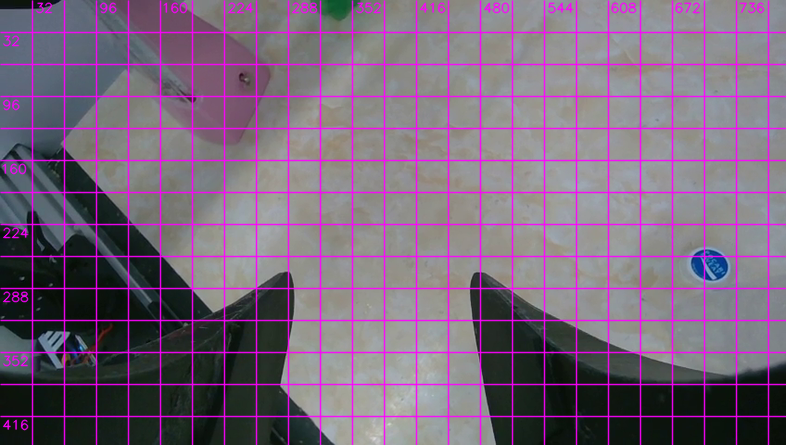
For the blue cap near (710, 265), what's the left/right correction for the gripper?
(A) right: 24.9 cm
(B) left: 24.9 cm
A
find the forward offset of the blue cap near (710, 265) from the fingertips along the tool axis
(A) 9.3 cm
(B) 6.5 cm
A
